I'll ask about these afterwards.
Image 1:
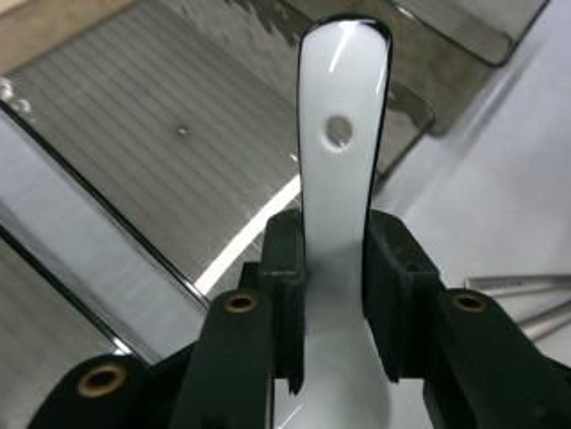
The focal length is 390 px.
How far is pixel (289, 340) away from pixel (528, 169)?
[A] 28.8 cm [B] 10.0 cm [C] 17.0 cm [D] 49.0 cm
A
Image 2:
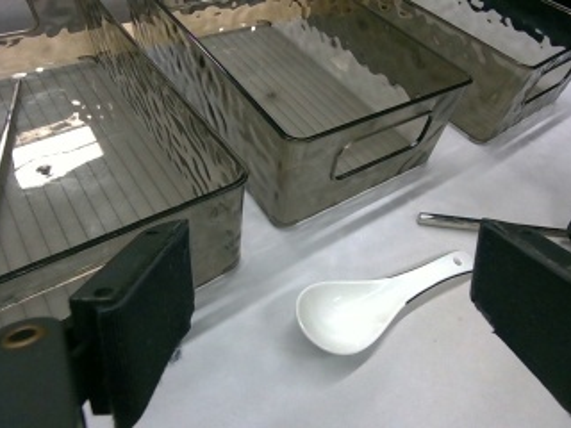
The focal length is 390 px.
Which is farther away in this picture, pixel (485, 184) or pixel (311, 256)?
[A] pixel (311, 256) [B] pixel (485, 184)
B
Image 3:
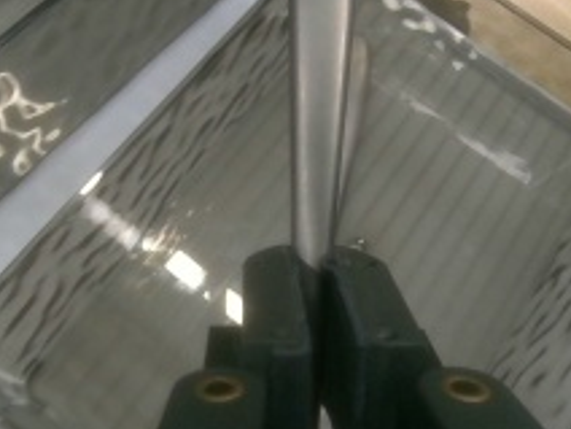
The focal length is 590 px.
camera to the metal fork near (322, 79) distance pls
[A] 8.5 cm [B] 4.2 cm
A
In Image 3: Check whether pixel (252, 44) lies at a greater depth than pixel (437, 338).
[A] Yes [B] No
B
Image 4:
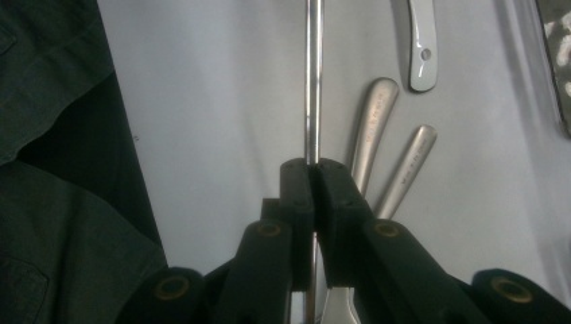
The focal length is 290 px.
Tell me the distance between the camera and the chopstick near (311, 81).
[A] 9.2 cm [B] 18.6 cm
A
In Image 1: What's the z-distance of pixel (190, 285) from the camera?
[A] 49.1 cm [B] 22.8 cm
B
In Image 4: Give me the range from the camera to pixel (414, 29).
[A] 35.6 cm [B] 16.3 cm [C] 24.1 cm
B
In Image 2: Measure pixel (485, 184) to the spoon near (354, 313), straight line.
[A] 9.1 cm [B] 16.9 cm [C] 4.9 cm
B
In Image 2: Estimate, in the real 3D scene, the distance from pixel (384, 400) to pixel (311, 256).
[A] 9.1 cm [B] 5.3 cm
A
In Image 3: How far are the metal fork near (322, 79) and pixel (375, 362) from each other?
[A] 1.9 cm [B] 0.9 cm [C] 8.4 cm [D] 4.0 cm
D
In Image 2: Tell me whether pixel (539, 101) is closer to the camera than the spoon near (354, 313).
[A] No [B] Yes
A
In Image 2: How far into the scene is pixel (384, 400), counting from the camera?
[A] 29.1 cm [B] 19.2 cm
B
